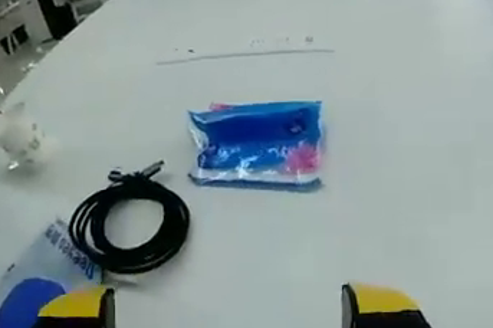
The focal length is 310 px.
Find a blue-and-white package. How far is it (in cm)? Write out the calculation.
Pixel: (268, 144)
Edge pixels: (197, 145), (321, 145)
Size in pixels = 321 − 197 = 124 px
Actual size ≈ 11.9 cm
Distance = focal length × actual size ÷ size in pixels = 310 × 11.9 ÷ 124 = 29.8 cm
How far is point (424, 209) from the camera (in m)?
0.221
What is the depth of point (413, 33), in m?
0.411
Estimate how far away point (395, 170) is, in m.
0.254
